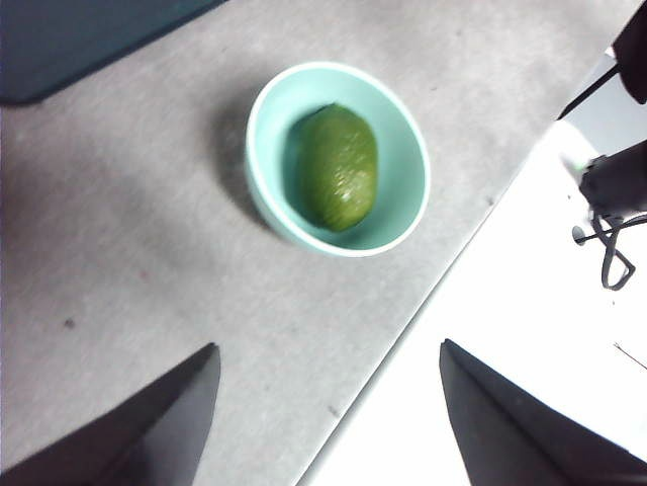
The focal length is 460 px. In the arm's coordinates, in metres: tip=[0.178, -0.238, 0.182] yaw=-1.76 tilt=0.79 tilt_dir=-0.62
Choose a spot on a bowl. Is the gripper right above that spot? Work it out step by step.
Bowl: at (306, 86)
Going straight down, the gripper lands at: (223, 384)
Error right in the picture ≈ 0.031 m
Error up in the picture ≈ 0.181 m
Picture right, in the arm's axes = (cos(yaw), sin(yaw)) = (cos(-1.76), sin(-1.76)) = (-0.188, -0.982)
Picture up, in the arm's axes = (-sin(yaw), cos(yaw)) = (0.982, -0.188)
Move = error right * picture right + error up * picture up = 0.031 * (-0.188, -0.982) + 0.181 * (0.982, -0.188) = (0.172, -0.064) m
Goal = tip + move = (0.178, -0.238) + (0.172, -0.064) = (0.350, -0.302) m
Distance to move = sqrt(0.172^2 + (-0.064)^2) = 0.184 m
Lined up (within 0.02 m)? 0.184 >= 0.02, so no
